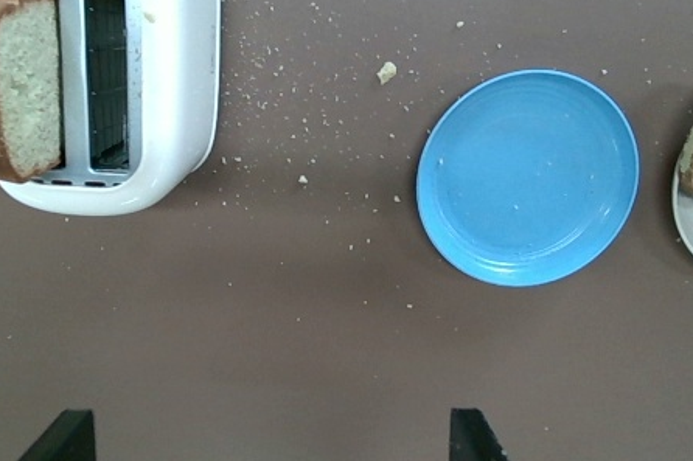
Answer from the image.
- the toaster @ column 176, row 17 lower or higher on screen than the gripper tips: higher
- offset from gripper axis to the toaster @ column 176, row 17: left by 75 mm, up by 153 mm
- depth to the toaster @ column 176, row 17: 374 mm
